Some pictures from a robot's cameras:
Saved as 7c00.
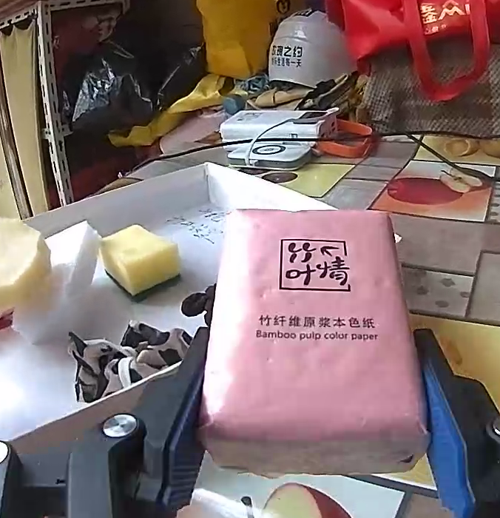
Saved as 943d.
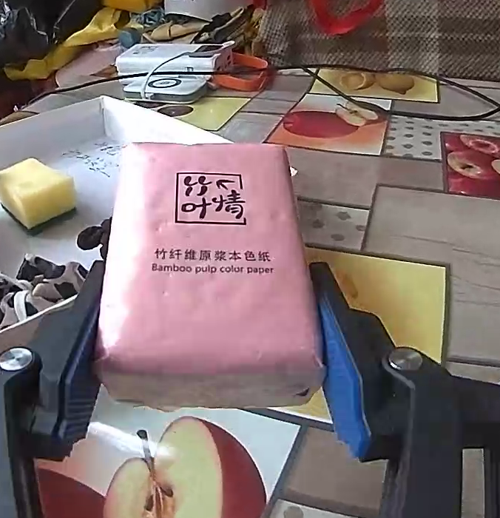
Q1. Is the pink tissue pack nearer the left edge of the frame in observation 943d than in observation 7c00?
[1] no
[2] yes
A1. 2

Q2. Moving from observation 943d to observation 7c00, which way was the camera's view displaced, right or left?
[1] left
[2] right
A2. 1

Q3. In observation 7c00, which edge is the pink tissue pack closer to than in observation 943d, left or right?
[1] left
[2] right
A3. 2

